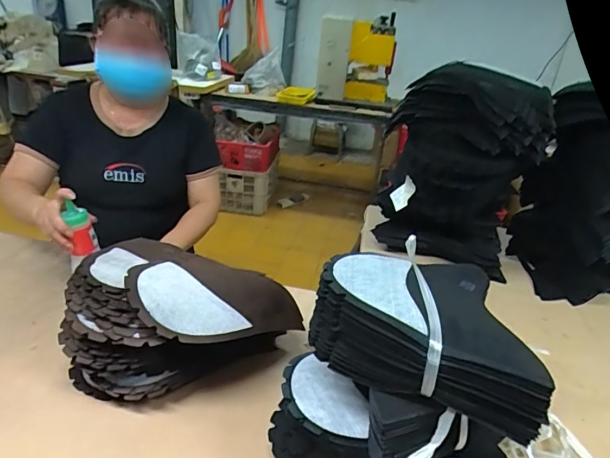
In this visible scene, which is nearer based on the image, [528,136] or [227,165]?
[528,136]

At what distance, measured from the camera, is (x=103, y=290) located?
1.923 ft

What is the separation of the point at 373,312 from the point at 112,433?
1.310ft

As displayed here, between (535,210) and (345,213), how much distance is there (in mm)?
1598

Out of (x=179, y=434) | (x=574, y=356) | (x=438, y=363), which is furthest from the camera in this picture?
(x=574, y=356)

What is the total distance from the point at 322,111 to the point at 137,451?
1854 millimetres

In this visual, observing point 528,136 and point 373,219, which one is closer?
point 528,136

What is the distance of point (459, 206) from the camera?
873 mm

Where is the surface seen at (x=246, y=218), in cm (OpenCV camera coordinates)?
(-29.9, -5.1, 224.2)

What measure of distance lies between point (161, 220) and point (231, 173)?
1.179 metres

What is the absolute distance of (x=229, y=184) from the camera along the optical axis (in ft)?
7.237

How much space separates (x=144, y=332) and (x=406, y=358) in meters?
0.340

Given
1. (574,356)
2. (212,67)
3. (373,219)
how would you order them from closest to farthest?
1. (574,356)
2. (373,219)
3. (212,67)

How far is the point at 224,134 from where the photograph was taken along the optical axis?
6.904 feet

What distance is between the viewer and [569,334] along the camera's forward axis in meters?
0.800

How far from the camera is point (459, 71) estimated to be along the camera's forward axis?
826mm

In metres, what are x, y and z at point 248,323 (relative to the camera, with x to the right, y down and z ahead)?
(-0.080, 0.134, 0.621)

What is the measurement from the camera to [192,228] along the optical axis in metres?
1.047

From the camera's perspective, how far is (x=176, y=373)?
62.0 cm

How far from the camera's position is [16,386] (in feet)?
2.096

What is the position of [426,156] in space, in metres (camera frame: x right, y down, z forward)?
(0.240, -0.143, 0.866)

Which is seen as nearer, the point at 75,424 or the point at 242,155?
the point at 75,424

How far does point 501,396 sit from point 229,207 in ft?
6.400
